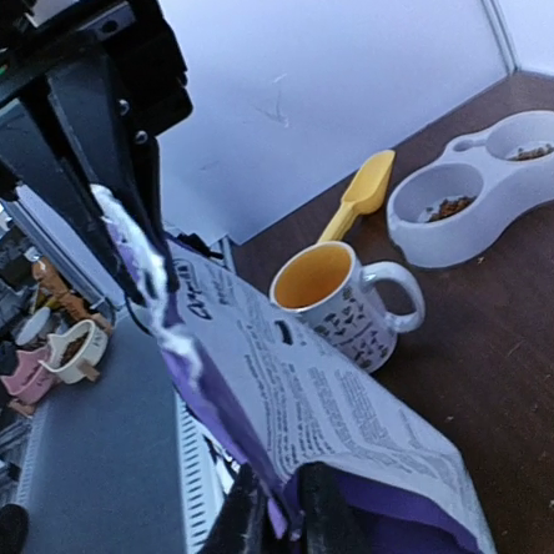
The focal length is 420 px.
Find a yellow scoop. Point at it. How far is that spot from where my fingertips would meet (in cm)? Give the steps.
Where the fingertips would meet: at (285, 478), depth: about 9.2 cm
Yellow scoop: at (364, 197), depth: about 60.1 cm
Forward = object depth - fingertip depth = 60.1 - 9.2 = 50.9 cm
Right of the fingertips: about 12.4 cm
Down from the fingertips: about -13.2 cm
Straight-line distance = sqrt(forward^2 + right^2 + down^2) = sqrt(50.9^2 + 12.4^2 + (-13.2)^2) = 54.0 cm
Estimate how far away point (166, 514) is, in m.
0.39
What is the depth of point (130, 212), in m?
0.11
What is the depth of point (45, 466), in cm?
56.2
